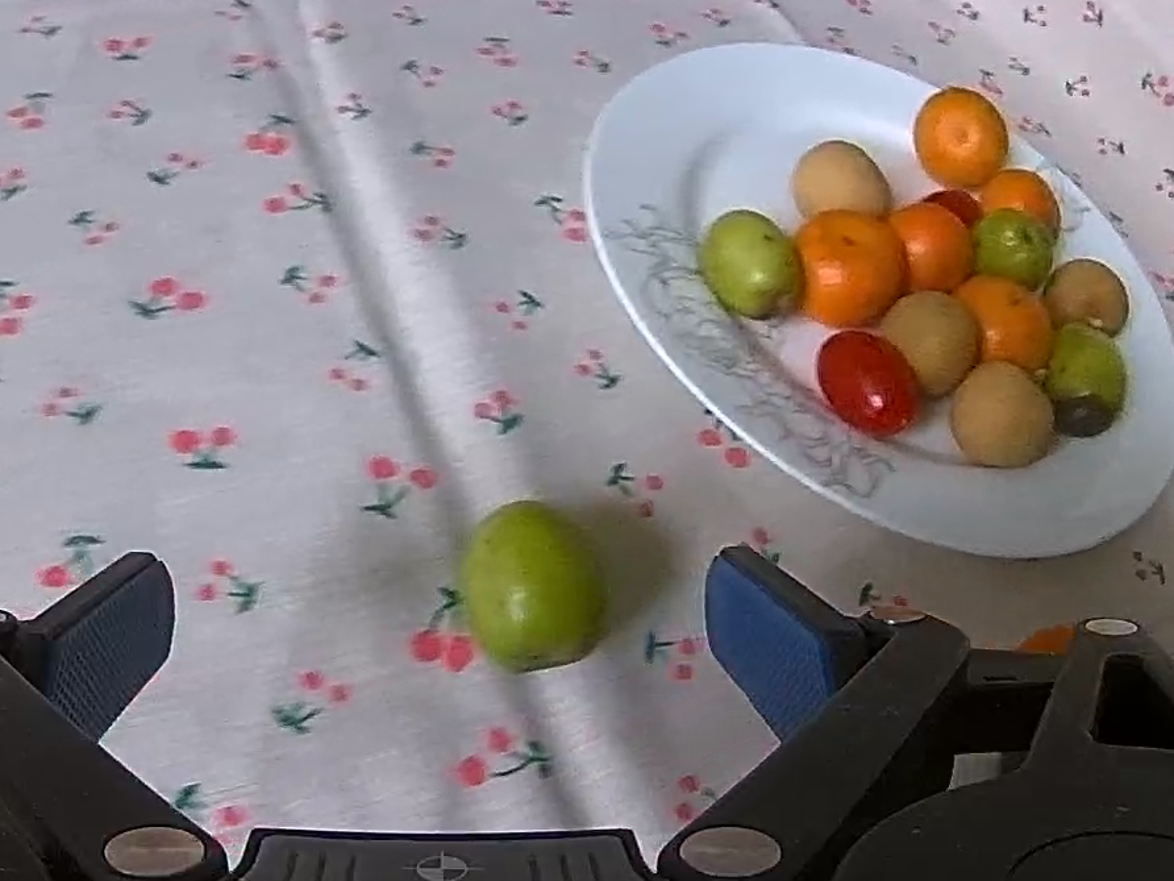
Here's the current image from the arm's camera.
> If the photo were cut vertically halfway between the green fruit at (527, 573) and the orange at (958, 133), would the green fruit at (527, 573) be on the right or left piece?
left
> Sweeping the orange at (958, 133) away from the green fruit at (527, 573) means moving it which way in the image, right or left?
right
